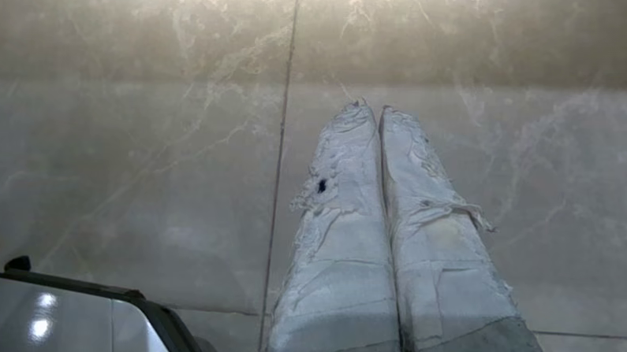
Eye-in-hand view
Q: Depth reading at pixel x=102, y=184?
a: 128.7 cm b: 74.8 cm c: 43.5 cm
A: b
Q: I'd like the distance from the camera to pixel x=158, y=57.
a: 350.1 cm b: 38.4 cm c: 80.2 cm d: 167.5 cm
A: c
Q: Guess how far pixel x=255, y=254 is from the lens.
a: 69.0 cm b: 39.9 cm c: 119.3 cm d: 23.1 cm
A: a
